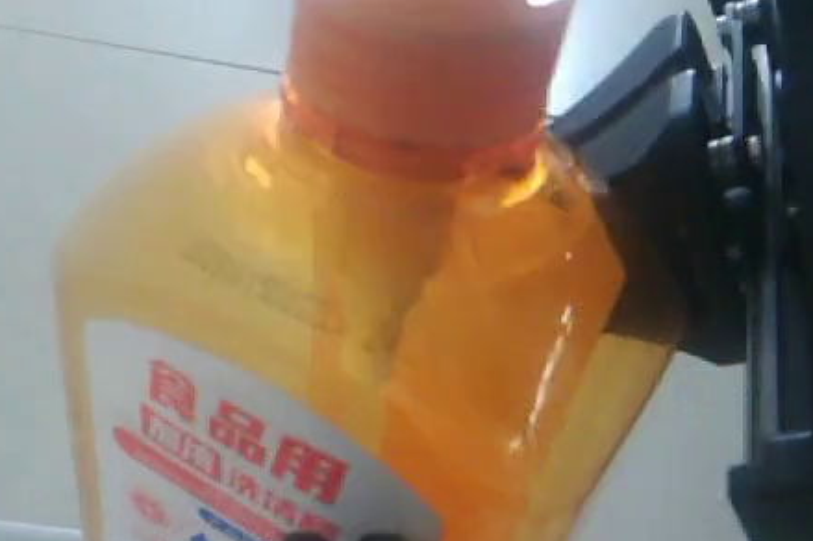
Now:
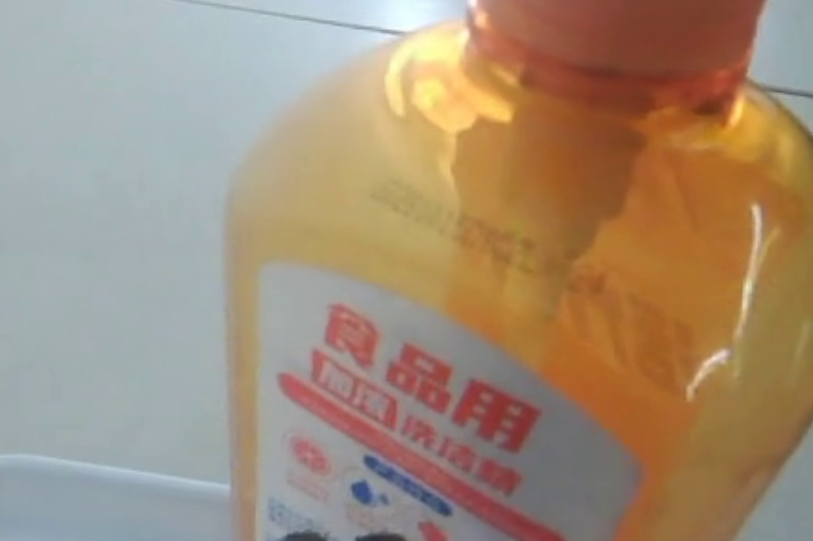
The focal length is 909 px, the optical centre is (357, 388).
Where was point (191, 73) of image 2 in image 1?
[81, 114]
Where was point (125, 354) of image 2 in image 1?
[4, 399]
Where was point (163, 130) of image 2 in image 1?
[51, 172]
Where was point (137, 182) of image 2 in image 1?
[22, 224]
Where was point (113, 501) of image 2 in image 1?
out of view
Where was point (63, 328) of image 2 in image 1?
out of view
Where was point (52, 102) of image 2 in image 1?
out of view
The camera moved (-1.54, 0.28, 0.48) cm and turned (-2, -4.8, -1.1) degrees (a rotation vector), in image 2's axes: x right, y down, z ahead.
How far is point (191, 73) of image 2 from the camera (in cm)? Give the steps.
Match in image 1: (81, 114)
Lens distortion: small
With the camera's turn undone = (81, 114) rotated by (2, 4.8, 1.1) degrees = (165, 81)
Shift in x = 165 − 191 = -26 px
Pixels from centre = 165 − 357 = -192 px
Depth = (focal length × move right − pixels from centre × move ahead) / shift = (909 × (-1.54) − (-192) × 0.48) / (-26) = (-1399.86 − (-92.16)) / (-26) = -1307.7 / (-26) = 50.3 cm
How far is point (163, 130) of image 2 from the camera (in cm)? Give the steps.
Match in image 1: (51, 172)
Lens distortion: small
With the camera's turn undone = (51, 172) rotated by (2, 4.8, 1.1) degrees = (136, 139)
Shift in x = 136 − 163 = -27 px
Pixels from centre = 136 − 357 = -221 px
Depth = (focal length × move right − pixels from centre × move ahead) / shift = (909 × (-1.54) − (-221) × 0.48) / (-27) = (-1399.86 − (-106.08)) / (-27) = -1293.78 / (-27) = 47.9 cm
